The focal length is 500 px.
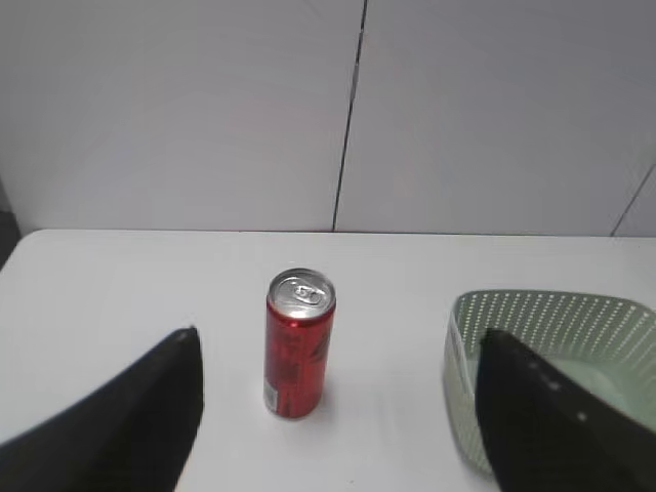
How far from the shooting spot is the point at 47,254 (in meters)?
0.58

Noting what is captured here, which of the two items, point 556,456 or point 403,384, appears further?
point 403,384

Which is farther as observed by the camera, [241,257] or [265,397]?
[241,257]

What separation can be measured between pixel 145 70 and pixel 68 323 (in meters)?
0.28

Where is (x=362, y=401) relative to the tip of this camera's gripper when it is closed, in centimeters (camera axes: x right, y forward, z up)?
(3.0, 35.0, -12.8)

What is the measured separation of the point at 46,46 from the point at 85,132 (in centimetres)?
10.0

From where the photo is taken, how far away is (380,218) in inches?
27.99

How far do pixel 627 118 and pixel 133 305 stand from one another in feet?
2.09

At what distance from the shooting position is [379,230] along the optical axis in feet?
2.37

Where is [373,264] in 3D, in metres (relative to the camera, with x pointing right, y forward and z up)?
(0.054, 0.597, -0.042)

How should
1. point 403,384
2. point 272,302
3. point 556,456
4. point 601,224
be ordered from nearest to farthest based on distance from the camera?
1. point 556,456
2. point 272,302
3. point 403,384
4. point 601,224

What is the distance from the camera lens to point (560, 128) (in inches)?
25.46

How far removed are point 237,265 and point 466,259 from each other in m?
0.28

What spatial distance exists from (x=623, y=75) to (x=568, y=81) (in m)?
0.07

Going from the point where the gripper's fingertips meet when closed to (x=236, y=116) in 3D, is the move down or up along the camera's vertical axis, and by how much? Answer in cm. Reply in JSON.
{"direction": "up", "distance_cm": 16.4}

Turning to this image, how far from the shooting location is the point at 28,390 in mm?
459

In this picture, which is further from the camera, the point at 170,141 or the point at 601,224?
the point at 601,224

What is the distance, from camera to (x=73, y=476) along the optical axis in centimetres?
6.5

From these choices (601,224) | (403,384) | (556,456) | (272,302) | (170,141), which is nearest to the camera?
(556,456)

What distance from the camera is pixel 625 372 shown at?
0.50 m

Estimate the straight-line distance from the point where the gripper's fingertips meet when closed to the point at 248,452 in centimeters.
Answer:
35.6

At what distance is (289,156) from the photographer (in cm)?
63.2

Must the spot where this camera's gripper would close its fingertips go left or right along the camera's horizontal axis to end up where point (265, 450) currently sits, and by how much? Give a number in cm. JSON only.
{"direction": "left", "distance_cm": 5.5}

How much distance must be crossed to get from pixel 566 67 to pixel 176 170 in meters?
0.48

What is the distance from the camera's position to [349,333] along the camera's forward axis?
20.57 inches

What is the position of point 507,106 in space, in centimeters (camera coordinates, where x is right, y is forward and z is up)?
(22.1, 62.3, 15.1)

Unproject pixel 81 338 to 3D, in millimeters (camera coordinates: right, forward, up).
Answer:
(-243, 502, -108)
